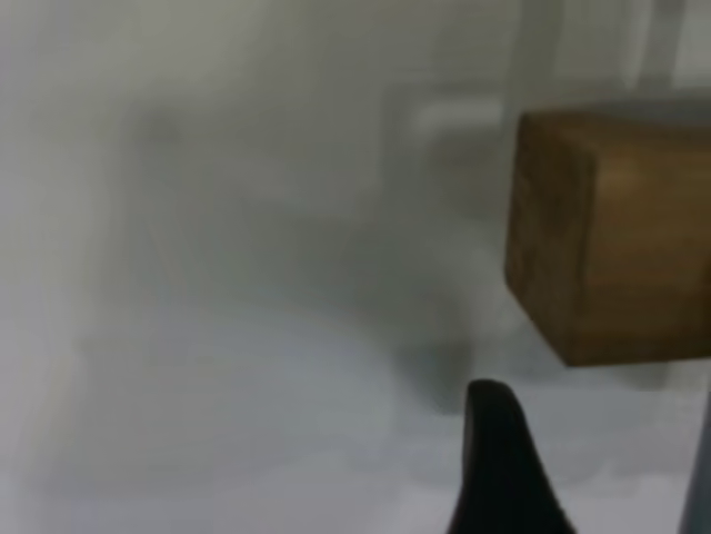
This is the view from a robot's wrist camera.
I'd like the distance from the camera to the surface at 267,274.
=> 12.5 centimeters, roughly.
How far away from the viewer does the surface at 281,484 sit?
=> The camera is 14.5 centimeters from the surface at 281,484.
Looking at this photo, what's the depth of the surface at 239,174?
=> 11.7 centimeters.
